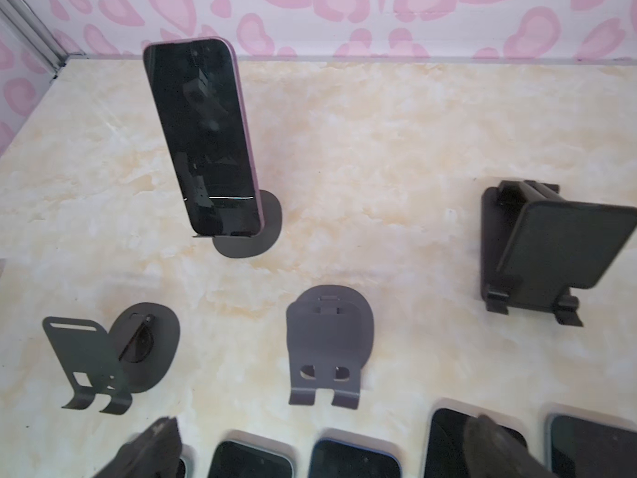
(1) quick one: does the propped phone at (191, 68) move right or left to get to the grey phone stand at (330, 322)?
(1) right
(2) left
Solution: 1
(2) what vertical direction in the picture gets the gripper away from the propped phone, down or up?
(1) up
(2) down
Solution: 2
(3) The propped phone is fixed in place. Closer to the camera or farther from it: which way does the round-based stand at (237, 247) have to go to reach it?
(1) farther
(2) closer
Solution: 2
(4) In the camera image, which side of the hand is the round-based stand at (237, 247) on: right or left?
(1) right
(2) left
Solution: 2
